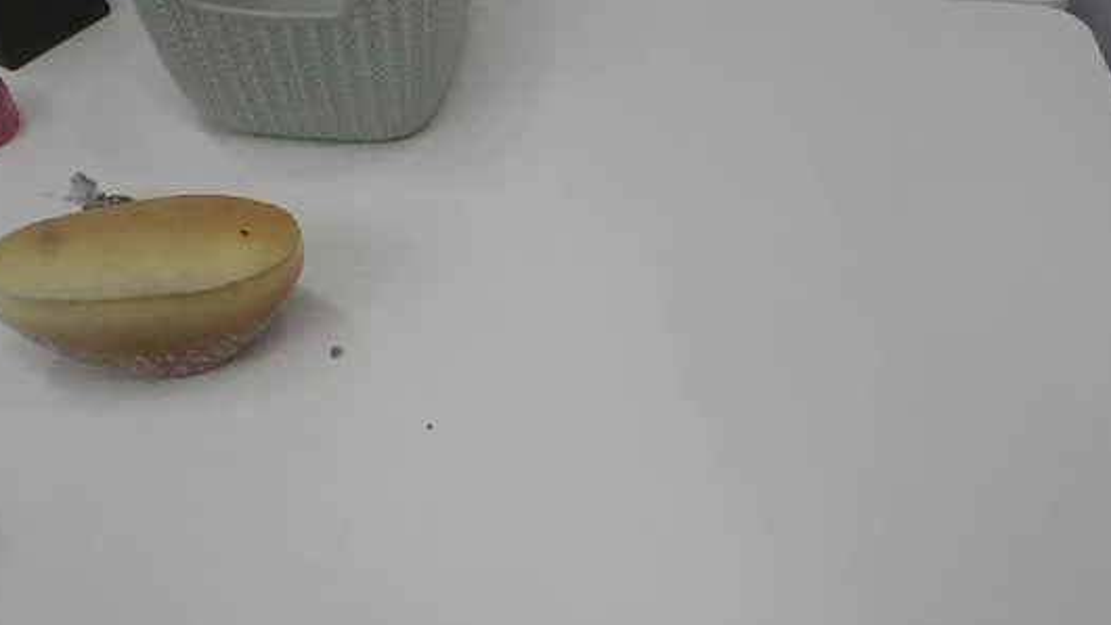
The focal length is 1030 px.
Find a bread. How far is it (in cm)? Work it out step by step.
Position in the image: (143, 282)
Opposite edges: (138, 200), (138, 372)
Apparent size = 372 - 200 = 172 px
Actual size ≈ 6.6 cm
Distance from the camera = focal length * actual size / apparent size = 1030 * 6.6 / 172 = 39.5 cm
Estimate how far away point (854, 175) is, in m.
0.54
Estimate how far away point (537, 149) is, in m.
0.53
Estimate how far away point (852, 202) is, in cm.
52.2
